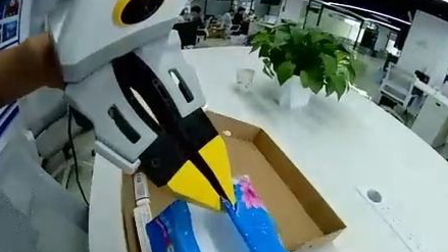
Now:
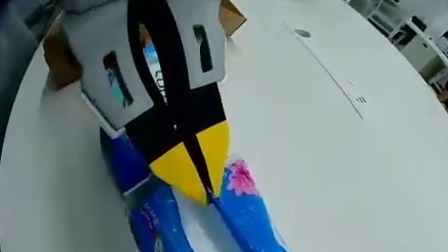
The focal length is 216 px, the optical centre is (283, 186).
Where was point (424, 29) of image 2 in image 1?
[428, 81]
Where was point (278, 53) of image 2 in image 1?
[368, 244]
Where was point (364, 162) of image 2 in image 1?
out of view
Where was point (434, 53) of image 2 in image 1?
[447, 110]
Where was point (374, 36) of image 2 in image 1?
[413, 147]
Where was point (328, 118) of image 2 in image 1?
out of view
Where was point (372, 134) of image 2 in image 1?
out of view
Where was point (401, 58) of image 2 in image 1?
[439, 161]
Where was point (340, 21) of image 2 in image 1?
[387, 147]
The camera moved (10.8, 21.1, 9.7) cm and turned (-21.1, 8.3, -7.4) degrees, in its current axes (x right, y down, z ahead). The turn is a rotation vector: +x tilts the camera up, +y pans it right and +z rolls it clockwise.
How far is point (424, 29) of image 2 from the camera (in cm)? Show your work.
Same point in image 1: (428, 81)
Lens distortion: too large to triangulate
Depth by eye ≈ 312.1 cm
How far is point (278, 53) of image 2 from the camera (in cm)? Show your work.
Same point in image 1: (368, 244)
Lens distortion: too large to triangulate
Depth by eye ≈ 32.5 cm
